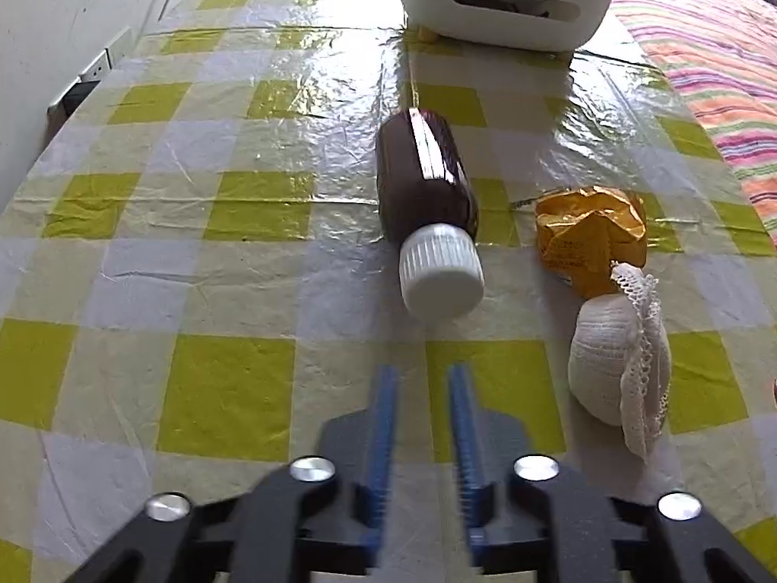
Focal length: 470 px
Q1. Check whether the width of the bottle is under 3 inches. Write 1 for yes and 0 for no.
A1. 1

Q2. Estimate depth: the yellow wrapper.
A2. 8 inches

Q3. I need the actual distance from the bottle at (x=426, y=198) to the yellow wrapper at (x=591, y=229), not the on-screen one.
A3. 3 inches

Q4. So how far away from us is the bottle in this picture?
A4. 7 inches

